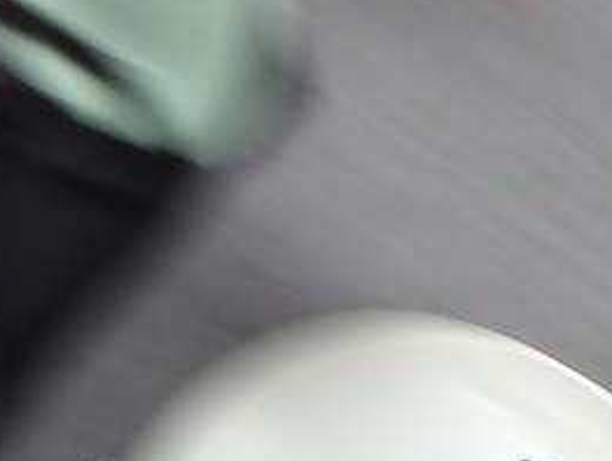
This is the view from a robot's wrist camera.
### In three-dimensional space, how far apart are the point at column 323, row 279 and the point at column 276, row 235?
Roughly 29 mm.

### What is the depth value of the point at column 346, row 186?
About 429 mm.

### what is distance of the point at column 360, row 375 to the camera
I'd say 382 mm.

